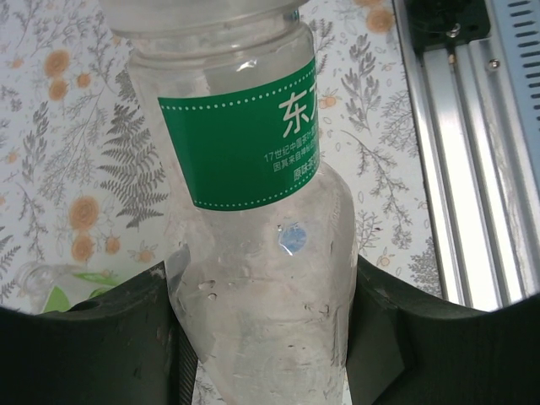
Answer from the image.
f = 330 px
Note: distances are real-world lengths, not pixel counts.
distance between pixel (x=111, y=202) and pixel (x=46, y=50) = 250 millimetres
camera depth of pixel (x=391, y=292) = 86 millimetres
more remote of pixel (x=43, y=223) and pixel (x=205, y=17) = Pixel (x=43, y=223)
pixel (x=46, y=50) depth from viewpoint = 446 millimetres
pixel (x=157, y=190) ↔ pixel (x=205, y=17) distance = 336 millimetres
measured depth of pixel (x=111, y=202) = 378 millimetres
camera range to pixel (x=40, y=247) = 387 millimetres
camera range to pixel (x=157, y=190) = 368 millimetres
